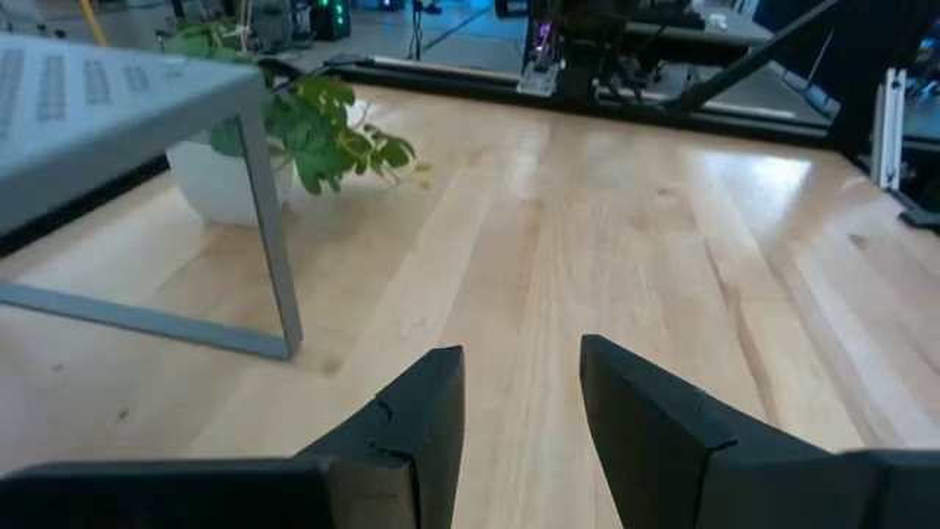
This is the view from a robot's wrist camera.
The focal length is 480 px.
> Report fingertip-to-small green potted plant range.
[A] 51 centimeters [B] 26 centimeters [C] 7 centimeters [D] 13 centimeters
[B] 26 centimeters
